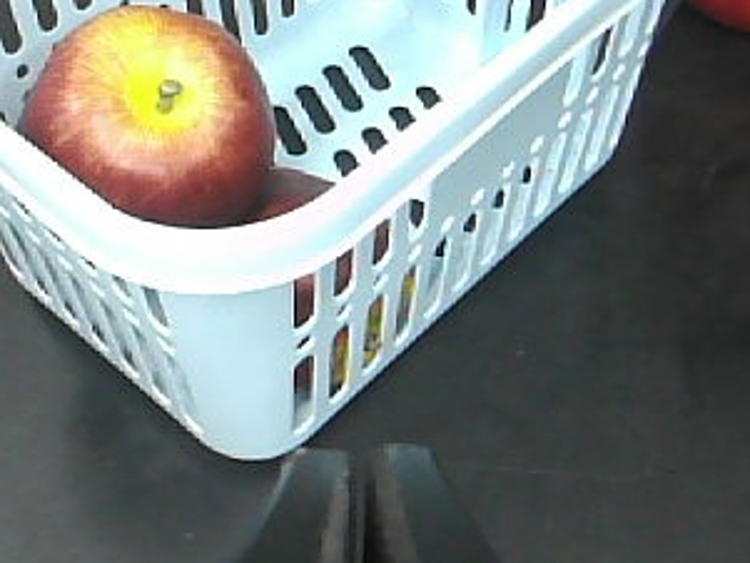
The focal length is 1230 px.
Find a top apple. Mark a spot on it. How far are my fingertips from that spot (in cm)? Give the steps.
Where the fingertips would meet: at (353, 561), depth ≈ 12.0 cm
Top apple: at (148, 113), depth ≈ 34.6 cm
Ahead = object depth - fingertip depth = 34.6 - 12.0 = 22.6 cm
Right of the fingertips ≈ -5.7 cm
Down from the fingertips ≈ -7.0 cm
Total distance = √(ahead² + right² + down²) = √(22.6² + (-5.7)² + (-7.0)²) = 24.3 cm
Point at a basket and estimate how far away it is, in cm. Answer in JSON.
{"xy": [307, 262], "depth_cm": 30.0}
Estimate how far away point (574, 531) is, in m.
0.41
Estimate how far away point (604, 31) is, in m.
0.36
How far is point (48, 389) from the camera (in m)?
0.45
